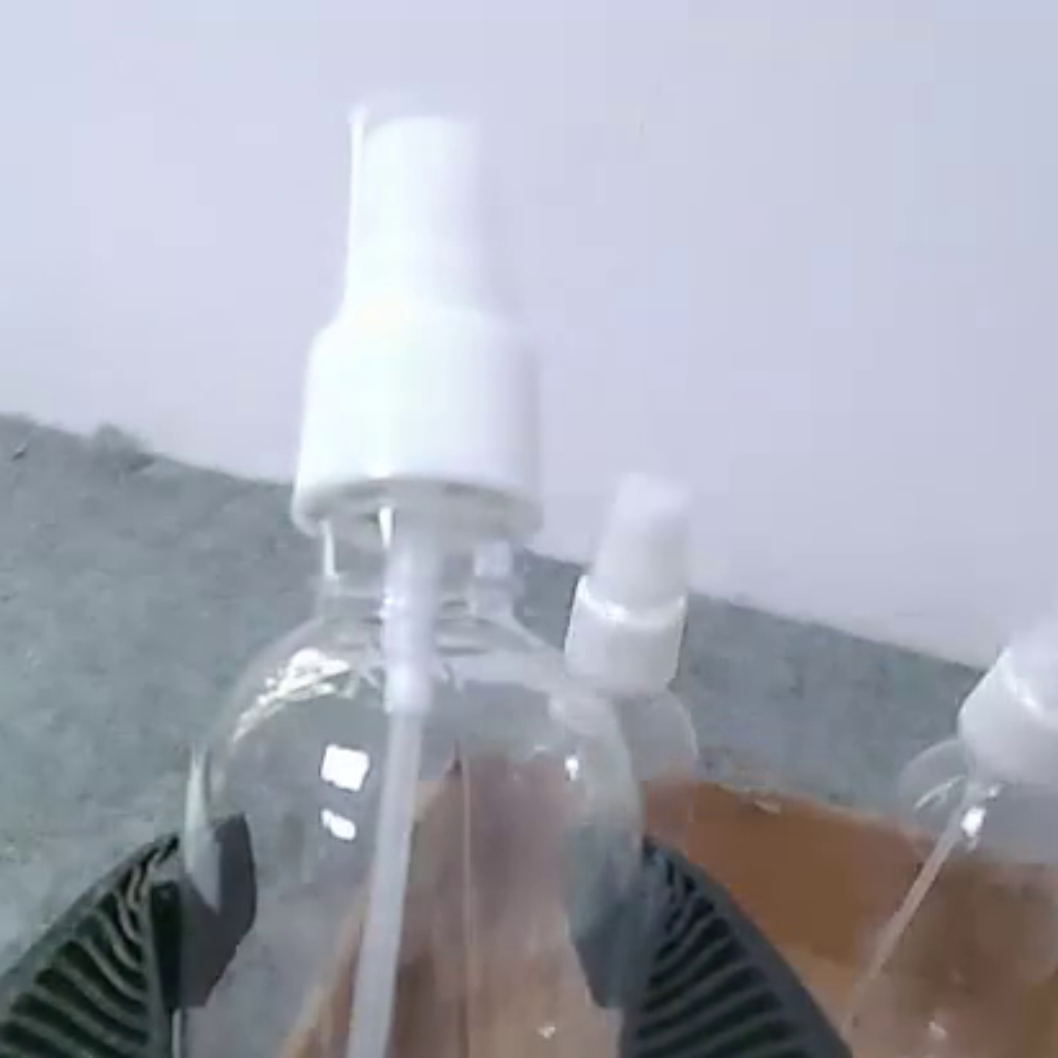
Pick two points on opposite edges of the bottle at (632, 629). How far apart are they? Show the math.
True size: about 2.2 cm
Opposite edges: (567, 632), (680, 627)
Apparent size = sqrt((680 - 567)^2 + (632 - 627)^2) = 113 px
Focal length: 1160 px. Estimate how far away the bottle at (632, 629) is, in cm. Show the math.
Depth = focal length * true size / apparent size = 1160 * 2.2 / 113 = 22.6 cm
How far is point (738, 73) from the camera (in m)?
0.365
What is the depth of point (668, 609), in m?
0.221
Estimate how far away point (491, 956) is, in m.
0.090
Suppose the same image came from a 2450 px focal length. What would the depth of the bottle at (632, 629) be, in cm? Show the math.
Depth = focal length * true size / apparent size = 2450 * 2.2 / 113 = 47.7 cm
